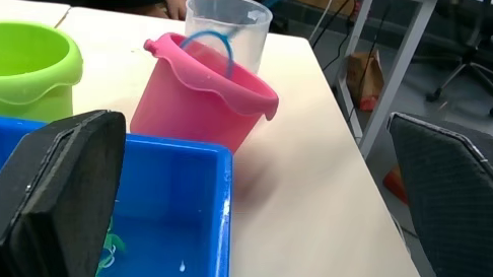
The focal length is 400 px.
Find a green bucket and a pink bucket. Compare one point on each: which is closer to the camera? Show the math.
Green bucket: at (18, 81), depth ≈ 27.4 cm
Pink bucket: at (190, 101), depth ≈ 30.5 cm
Comparison: 27.4 < 30.5
Closer: green bucket
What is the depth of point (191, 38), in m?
0.352
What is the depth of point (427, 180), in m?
0.084
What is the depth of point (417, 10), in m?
1.056
